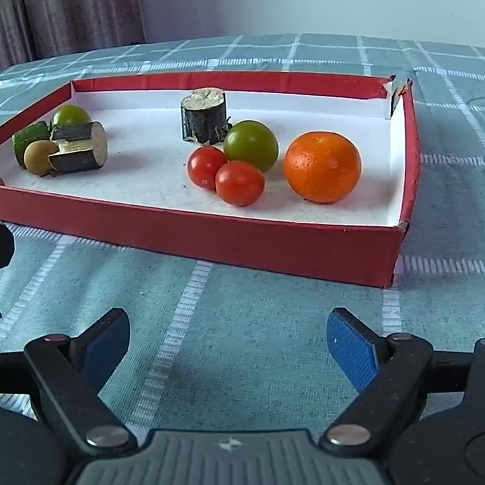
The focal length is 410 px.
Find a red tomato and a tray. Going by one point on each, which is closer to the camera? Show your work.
Red tomato: at (238, 182), depth ≈ 22.9 cm
Tray: at (350, 236), depth ≈ 16.6 cm
Comparison: 16.6 < 22.9
Closer to the camera: tray
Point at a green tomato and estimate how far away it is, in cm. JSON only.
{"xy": [67, 115], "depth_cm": 30.7}
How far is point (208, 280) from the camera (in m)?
0.20
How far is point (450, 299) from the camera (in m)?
0.17
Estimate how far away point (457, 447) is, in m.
0.05
